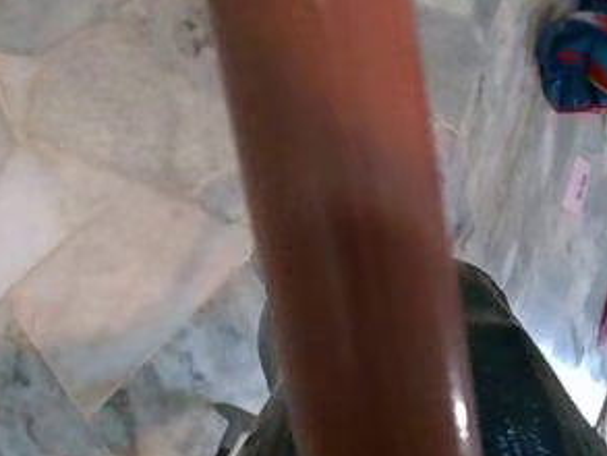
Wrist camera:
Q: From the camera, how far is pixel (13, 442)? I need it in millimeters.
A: Somewhere near 897mm.
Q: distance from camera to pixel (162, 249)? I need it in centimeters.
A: About 100.6cm.
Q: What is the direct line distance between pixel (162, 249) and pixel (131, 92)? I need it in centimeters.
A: I get 19.3cm.
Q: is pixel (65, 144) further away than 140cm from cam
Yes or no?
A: No
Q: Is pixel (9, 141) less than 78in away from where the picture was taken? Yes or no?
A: Yes
